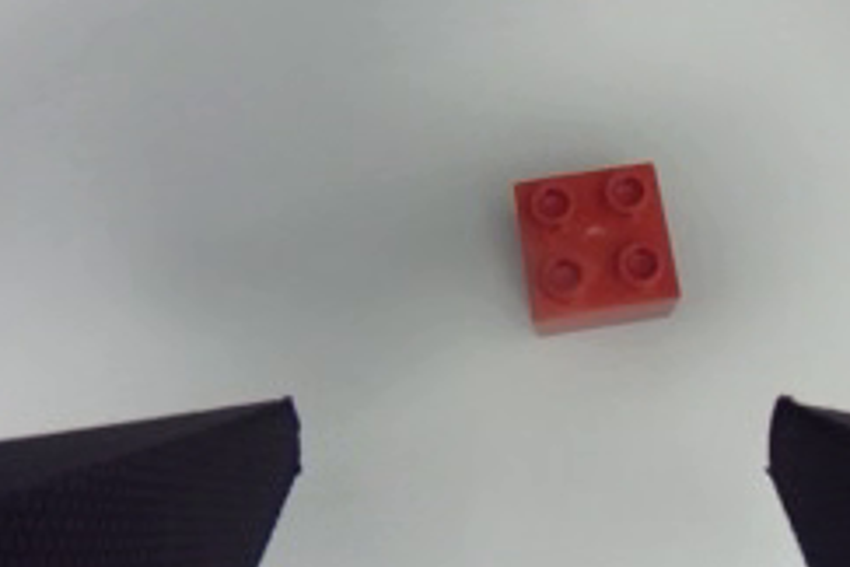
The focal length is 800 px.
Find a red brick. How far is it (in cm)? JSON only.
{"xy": [603, 253], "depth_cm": 16.9}
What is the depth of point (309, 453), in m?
0.176
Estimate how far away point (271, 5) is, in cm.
21.7
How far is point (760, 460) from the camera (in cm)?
17.2
